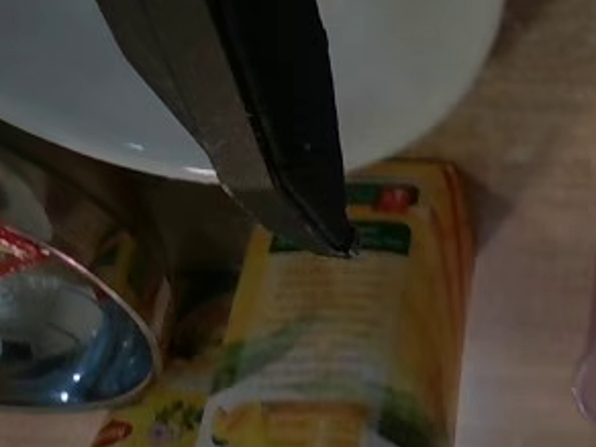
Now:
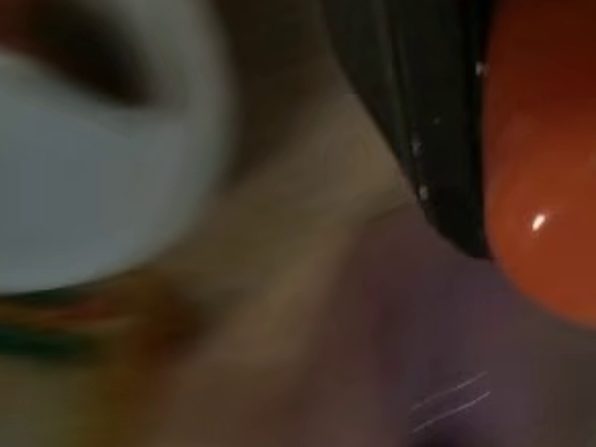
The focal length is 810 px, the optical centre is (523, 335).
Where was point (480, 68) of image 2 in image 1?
moved
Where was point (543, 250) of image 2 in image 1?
moved
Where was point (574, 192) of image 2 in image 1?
moved
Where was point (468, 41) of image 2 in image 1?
moved
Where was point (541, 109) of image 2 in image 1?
moved
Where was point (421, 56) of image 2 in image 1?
moved
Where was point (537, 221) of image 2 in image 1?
moved
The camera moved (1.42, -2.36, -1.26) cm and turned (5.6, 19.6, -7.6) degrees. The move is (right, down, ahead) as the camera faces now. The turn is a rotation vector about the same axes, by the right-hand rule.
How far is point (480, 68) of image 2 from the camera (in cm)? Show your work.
Match in image 1: it moved, so can't triangulate
Depth ≈ 7.2 cm
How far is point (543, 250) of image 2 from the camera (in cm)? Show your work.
Match in image 1: it moved, so can't triangulate
Depth ≈ 6.7 cm
